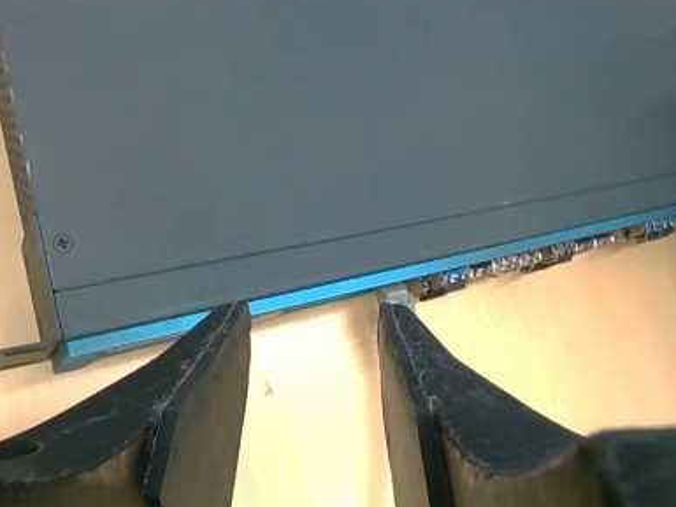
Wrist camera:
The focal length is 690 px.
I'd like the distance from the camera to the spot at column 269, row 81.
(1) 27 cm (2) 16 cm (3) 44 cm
(1) 27 cm
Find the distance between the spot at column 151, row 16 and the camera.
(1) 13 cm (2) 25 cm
(2) 25 cm
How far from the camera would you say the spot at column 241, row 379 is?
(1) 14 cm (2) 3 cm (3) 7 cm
(1) 14 cm
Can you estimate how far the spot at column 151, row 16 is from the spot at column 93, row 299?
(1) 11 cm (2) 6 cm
(1) 11 cm
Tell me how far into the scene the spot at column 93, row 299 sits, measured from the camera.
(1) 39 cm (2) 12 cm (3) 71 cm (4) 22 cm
(4) 22 cm
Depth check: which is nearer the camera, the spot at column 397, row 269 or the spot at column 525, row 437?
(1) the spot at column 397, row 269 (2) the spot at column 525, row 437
(2) the spot at column 525, row 437
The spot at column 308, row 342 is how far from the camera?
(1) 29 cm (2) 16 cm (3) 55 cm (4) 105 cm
(1) 29 cm
